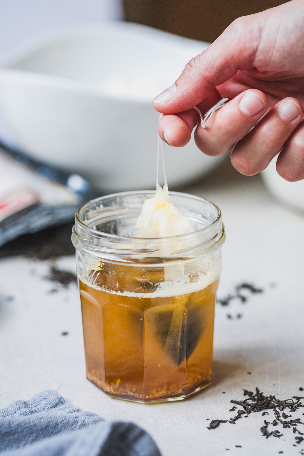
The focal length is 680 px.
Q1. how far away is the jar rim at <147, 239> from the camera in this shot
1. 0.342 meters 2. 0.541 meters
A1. 1. 0.342 meters

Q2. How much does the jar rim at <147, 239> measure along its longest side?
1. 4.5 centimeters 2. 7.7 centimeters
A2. 2. 7.7 centimeters

